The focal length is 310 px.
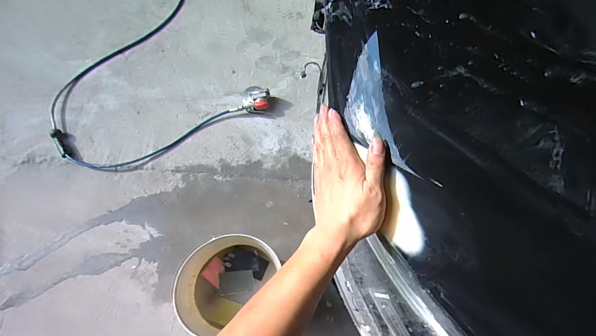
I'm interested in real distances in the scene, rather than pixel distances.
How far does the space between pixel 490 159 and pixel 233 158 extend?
120.2 centimetres

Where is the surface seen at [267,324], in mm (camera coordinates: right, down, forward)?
(-30, 152, 300)

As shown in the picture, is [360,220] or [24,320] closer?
[360,220]

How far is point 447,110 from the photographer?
1.131 ft

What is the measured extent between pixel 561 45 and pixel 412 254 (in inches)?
10.87

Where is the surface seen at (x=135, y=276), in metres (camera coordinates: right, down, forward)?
(-0.644, 0.428, 1.221)

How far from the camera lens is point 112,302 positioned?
46.31 inches

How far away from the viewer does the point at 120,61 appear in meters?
1.616

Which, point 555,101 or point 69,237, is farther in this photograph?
point 69,237

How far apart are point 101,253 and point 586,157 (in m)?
1.495

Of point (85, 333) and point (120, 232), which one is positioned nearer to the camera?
point (85, 333)

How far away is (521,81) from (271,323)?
36.3 centimetres

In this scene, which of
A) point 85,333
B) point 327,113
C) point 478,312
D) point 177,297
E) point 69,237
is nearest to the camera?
point 478,312

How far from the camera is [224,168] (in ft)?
4.596

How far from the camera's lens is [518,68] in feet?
1.101

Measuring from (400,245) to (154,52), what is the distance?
167.2 centimetres

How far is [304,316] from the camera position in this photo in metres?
0.317

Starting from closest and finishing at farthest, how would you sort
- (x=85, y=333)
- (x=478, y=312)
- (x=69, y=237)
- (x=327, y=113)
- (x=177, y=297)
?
(x=478, y=312) < (x=327, y=113) < (x=177, y=297) < (x=85, y=333) < (x=69, y=237)

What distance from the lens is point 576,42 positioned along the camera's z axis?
33.0 centimetres

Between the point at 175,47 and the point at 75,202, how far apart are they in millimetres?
884

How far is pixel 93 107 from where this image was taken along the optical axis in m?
1.515

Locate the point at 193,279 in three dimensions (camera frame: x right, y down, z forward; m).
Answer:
(-0.340, 0.364, 1.006)

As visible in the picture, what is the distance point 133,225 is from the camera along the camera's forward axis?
1298mm
